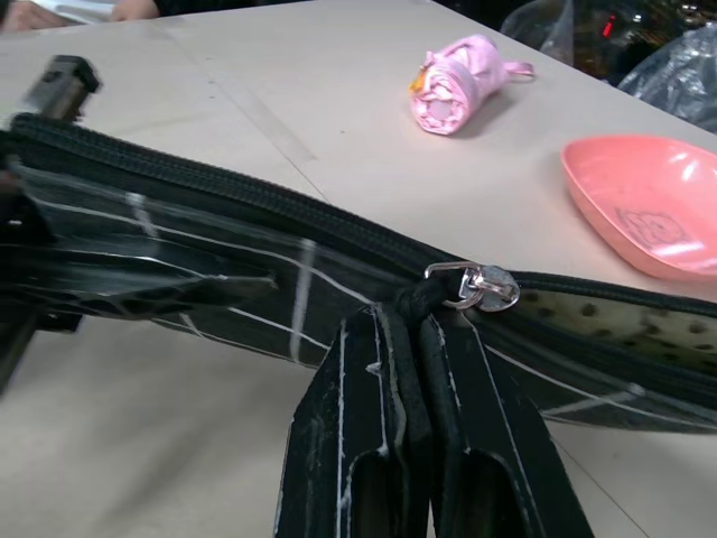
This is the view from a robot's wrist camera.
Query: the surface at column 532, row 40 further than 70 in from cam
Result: Nope
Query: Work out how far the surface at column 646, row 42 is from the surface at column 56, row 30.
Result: Best guess: 33.6 in.
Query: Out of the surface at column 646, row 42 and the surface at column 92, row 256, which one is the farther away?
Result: The surface at column 646, row 42, it's more distant.
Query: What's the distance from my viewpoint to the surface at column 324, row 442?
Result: About 2.3 in from the camera.
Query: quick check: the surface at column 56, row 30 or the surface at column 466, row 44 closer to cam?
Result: The surface at column 466, row 44, I think.
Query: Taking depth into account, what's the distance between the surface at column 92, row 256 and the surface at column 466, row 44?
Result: They're about 15.9 in apart.
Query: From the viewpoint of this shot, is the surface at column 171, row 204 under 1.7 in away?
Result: Nope
